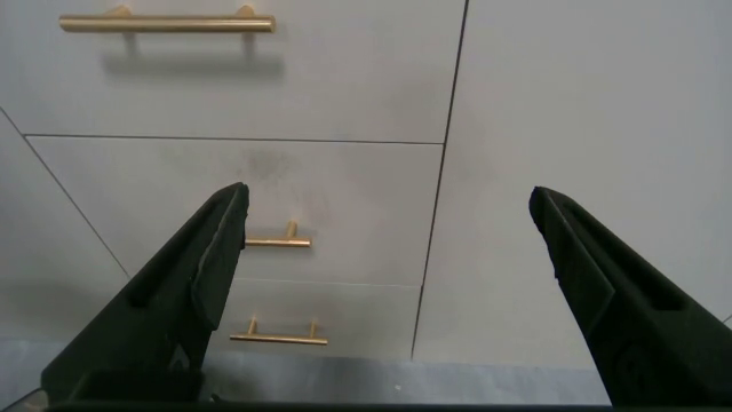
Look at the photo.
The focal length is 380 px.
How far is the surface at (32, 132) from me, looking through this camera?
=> Depth: 329 mm.
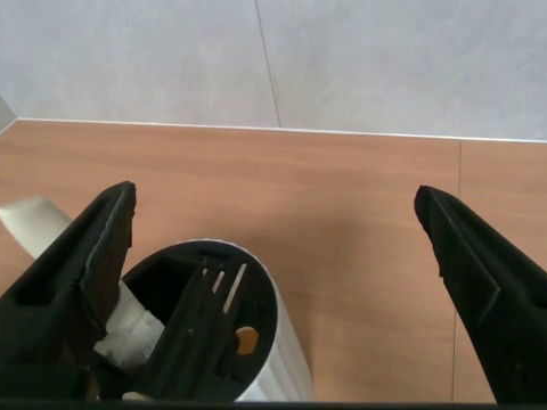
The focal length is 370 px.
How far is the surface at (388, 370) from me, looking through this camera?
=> Depth: 418 mm.
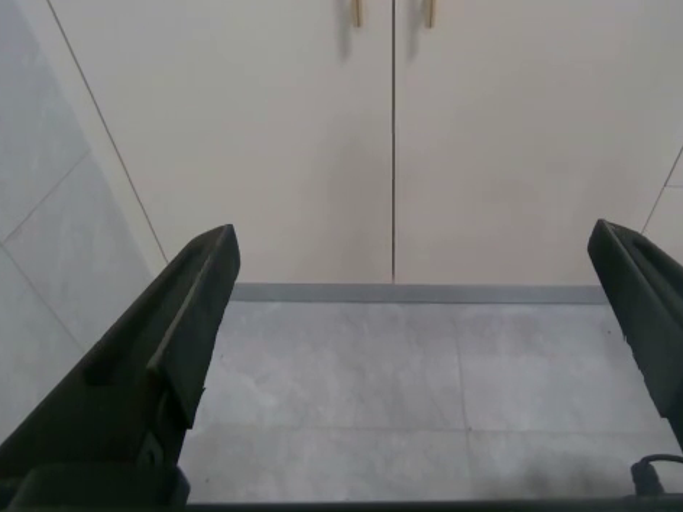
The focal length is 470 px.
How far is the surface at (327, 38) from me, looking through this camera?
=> Depth: 576 mm.
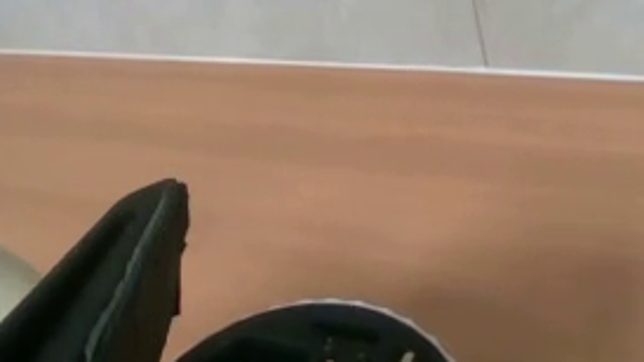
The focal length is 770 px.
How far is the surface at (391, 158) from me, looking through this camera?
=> Depth: 696 mm.
